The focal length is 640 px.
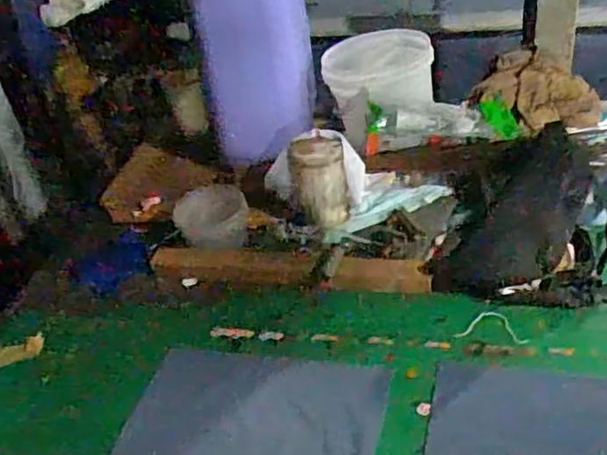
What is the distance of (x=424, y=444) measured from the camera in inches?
28.81

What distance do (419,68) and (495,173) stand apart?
0.282m

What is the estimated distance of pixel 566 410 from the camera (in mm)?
735

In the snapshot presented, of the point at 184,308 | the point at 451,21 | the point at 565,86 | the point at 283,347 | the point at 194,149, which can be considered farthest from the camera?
the point at 451,21

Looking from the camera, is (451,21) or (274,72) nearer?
(274,72)

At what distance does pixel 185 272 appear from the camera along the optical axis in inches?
40.92

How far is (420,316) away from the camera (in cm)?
91.1

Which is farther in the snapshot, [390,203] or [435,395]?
[390,203]

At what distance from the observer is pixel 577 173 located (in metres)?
1.000

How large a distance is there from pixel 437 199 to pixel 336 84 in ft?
0.984

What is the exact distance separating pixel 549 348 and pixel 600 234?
23.8 cm

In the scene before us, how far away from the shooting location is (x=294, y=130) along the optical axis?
1.259 meters

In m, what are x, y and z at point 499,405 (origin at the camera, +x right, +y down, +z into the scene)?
(0.236, 0.215, 0.758)

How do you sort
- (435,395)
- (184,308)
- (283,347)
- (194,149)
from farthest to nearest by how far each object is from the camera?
(194,149), (184,308), (283,347), (435,395)

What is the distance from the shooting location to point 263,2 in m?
1.134

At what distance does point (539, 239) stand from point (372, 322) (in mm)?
290

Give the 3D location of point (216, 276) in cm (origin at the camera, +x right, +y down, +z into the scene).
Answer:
(-13.5, 7.7, 102.6)

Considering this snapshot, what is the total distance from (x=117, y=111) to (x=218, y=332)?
0.583 m

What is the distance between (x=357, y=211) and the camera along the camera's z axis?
3.525ft

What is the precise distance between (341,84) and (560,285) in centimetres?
54.2

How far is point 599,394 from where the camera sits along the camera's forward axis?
739 millimetres

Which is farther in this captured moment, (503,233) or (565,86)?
(565,86)

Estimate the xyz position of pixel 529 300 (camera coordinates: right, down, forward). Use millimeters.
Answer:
(321, 104, 890)
